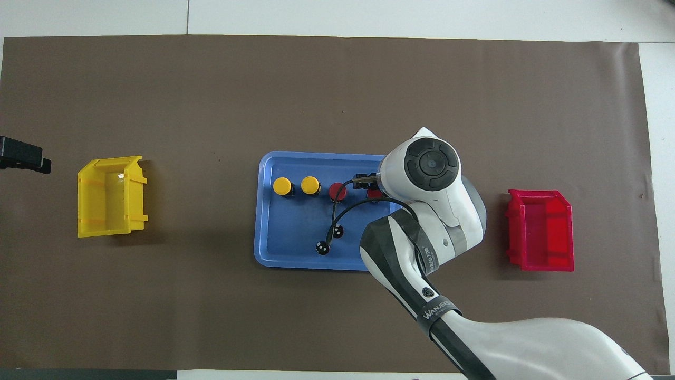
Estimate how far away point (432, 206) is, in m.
0.49
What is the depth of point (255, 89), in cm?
88.6
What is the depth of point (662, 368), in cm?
80.9
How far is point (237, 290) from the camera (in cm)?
83.7
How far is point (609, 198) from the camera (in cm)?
85.0
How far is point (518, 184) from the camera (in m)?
0.85
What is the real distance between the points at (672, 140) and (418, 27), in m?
0.67
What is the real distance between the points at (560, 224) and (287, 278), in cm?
62.3
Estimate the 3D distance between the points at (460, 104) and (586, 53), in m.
0.34
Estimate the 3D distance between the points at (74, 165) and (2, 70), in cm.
31.0
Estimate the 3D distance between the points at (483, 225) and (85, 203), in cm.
80.7
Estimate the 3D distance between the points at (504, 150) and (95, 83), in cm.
101.0
